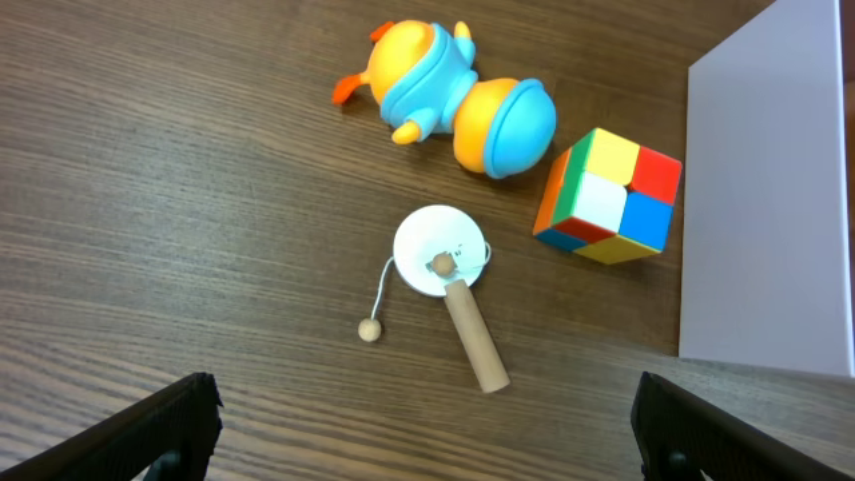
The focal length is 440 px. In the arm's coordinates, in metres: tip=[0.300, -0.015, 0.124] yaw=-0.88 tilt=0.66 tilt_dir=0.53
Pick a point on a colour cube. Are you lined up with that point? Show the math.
Colour cube: pixel (607, 207)
Spot straight below the gripper: (392, 355)
Gap right in the image ≈ 0.098 m
Gap up in the image ≈ 0.072 m
Image right, in the arm's axes = (cos(yaw), sin(yaw)) = (cos(-0.88), sin(-0.88)) = (0.637, -0.771)
Image up, in the arm's axes = (-sin(yaw), cos(yaw)) = (0.771, 0.637)
Move = gap right × image right + gap up × image up = 0.098 × (0.637, -0.771) + 0.072 × (0.771, 0.637) = (0.118, -0.030) m
Goal = tip + move = (0.300, -0.015) + (0.118, -0.030) = (0.418, -0.045) m
Distance to move = √(0.118² + (-0.030)²) = 0.122 m
Lined up (within 0.02 m)? 0.122 ≥ 0.02, so no
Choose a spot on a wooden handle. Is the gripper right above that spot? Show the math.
Wooden handle: pixel (478, 346)
Spot straight below the gripper: (392, 355)
Gap right in the image ≈ 0.042 m
Gap up in the image ≈ 0.005 m
Image right, in the arm's axes = (cos(yaw), sin(yaw)) = (cos(-0.88), sin(-0.88)) = (0.637, -0.771)
Image up, in the arm's axes = (-sin(yaw), cos(yaw)) = (0.771, 0.637)
Move = gap right × image right + gap up × image up = 0.042 × (0.637, -0.771) + 0.005 × (0.771, 0.637) = (0.031, -0.029) m
Goal = tip + move = (0.300, -0.015) + (0.031, -0.029) = (0.331, -0.044) m
Distance to move = √(0.031² + (-0.029)²) = 0.042 m
Lined up (within 0.02 m)? 0.042 ≥ 0.02, so no
